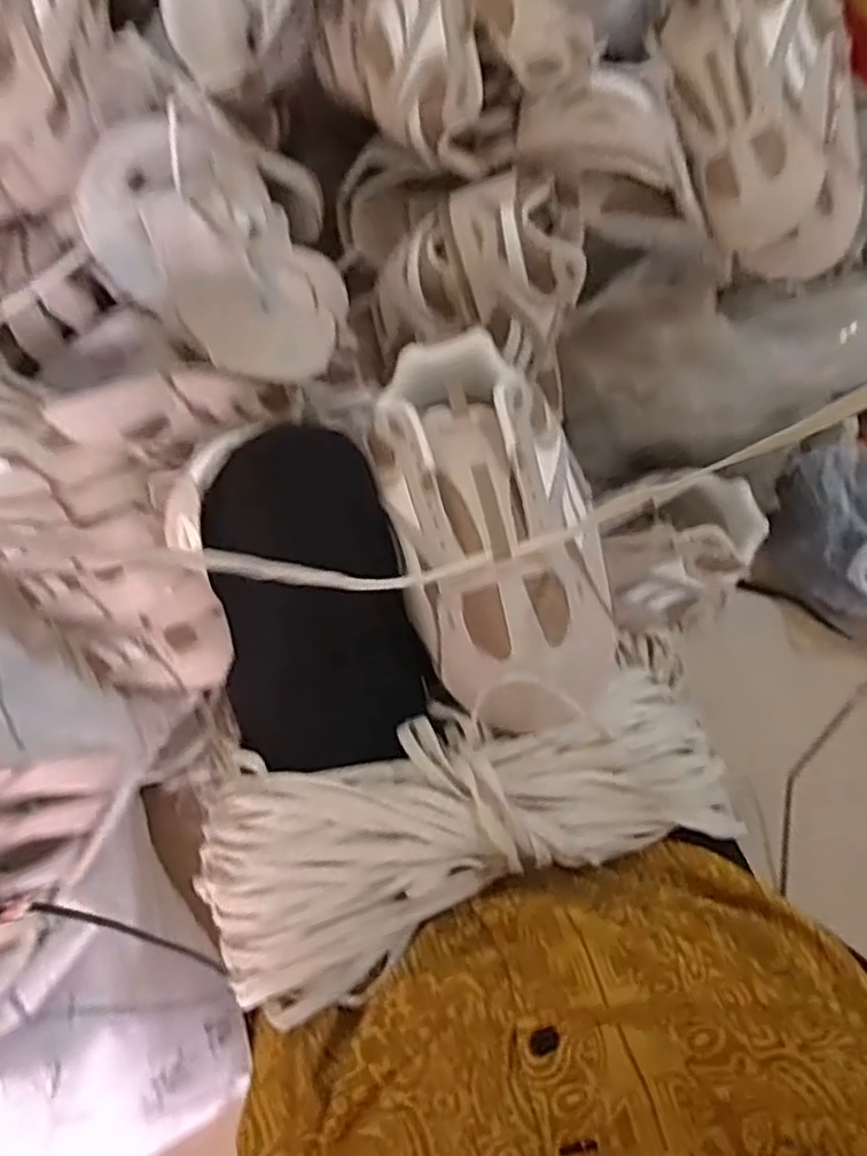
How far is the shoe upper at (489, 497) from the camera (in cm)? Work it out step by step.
Opposite edges: (449, 338), (544, 728)
Physical size ≈ 25.2 cm
Apparent size = √((544 - 449)² + (728 - 338)²) = 401 px
Focal length ≈ 750 px
Depth = focal length × physical size / apparent size = 750 × 25.2 / 401 = 47.1 cm
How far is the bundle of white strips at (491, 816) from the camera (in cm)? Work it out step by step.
Opposite edges: (215, 924), (694, 718)
Physical size ≈ 28.6 cm
Apparent size = √((694 - 215)² + (924 - 718)²) = 521 px
Depth = focal length × physical size / apparent size = 750 × 28.6 / 521 = 41.2 cm
